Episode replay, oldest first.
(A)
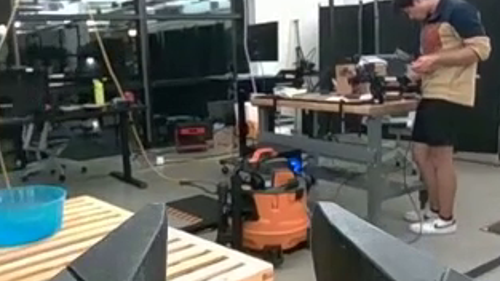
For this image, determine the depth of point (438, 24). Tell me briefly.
Approximately 3.09m.

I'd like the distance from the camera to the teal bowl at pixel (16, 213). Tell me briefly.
Its depth is about 0.58m.

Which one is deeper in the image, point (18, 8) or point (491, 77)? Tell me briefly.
I'd go with point (491, 77).

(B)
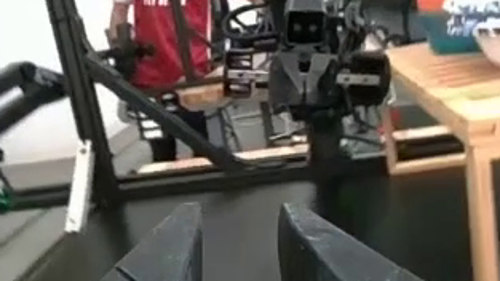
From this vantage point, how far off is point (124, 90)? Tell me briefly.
It's 0.84m away.

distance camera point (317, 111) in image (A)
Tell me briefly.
Depth: 3.58m.

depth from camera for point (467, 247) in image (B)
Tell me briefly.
0.53m.

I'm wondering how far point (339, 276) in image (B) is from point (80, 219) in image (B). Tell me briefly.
They're about 0.76m apart.

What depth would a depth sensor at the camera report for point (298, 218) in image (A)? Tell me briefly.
It's 3.28m away.

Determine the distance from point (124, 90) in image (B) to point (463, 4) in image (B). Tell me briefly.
~0.55m

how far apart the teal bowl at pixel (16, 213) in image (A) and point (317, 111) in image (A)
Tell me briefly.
Best guess: 3.10m.

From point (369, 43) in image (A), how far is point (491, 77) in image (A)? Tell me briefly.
1.18m

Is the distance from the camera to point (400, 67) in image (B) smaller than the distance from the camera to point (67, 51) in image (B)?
yes

